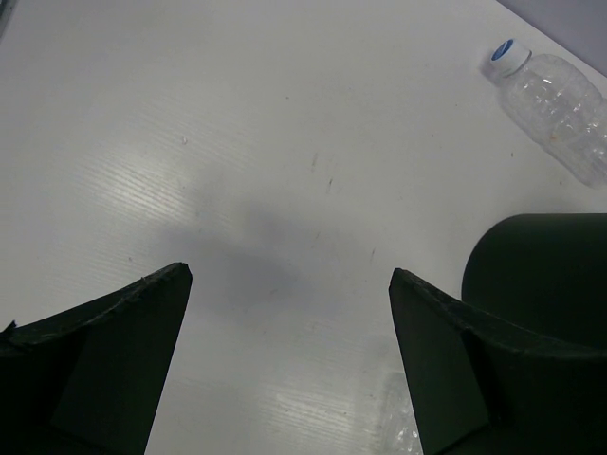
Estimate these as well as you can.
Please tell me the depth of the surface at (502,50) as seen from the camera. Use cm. It's roughly 37.1 centimetres from the lens.
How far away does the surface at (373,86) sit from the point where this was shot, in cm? Depth: 37.2 centimetres.
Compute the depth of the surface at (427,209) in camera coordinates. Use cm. Its depth is about 39.7 centimetres.
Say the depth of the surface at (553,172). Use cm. 43.9 centimetres.
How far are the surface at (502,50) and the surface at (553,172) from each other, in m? It comes to 0.162 metres.
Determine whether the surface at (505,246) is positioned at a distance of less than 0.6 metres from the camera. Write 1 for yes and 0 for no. 1
